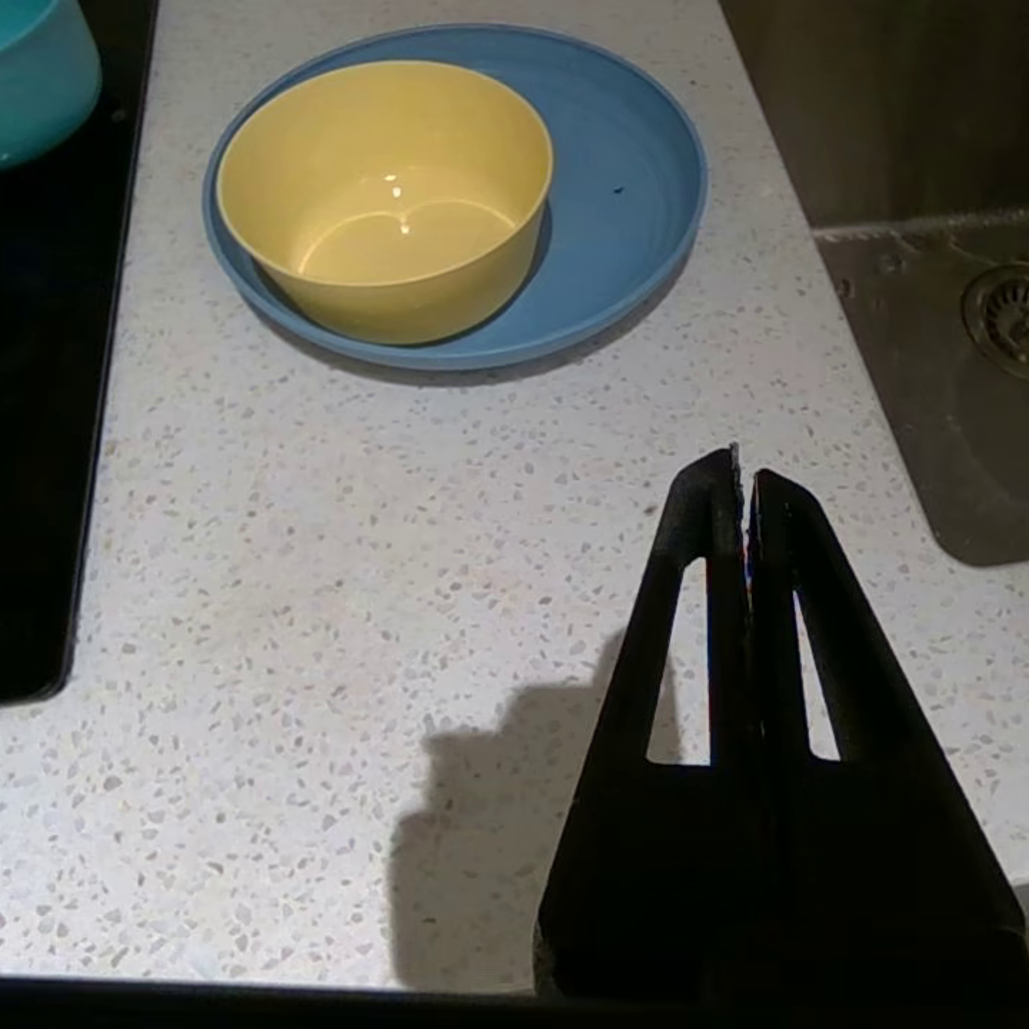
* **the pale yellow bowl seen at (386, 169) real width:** 12 centimetres
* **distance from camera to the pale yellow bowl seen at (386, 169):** 37 centimetres
